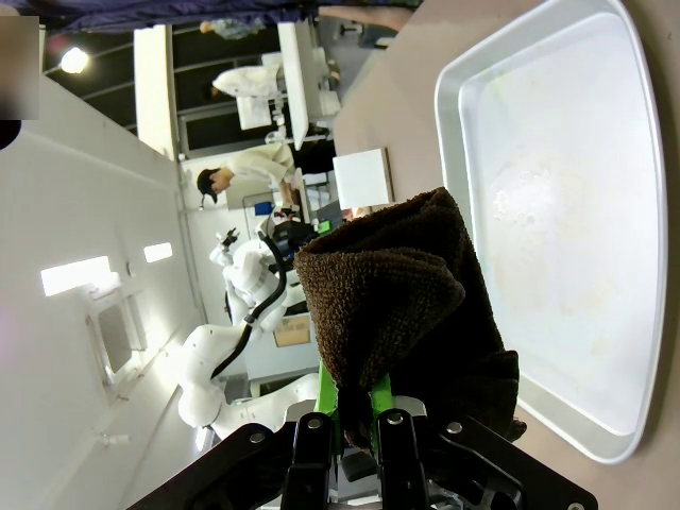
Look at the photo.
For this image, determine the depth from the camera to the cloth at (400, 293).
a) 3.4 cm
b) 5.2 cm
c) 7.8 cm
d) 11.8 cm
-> d
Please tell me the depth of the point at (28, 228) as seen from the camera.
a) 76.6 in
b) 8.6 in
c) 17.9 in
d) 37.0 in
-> a
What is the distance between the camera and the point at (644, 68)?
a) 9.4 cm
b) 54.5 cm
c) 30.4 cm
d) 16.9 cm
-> d
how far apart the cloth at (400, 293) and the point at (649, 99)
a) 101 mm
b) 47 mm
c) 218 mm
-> c
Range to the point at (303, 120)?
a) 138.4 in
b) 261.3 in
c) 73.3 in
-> c
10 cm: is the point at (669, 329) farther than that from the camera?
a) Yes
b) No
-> a
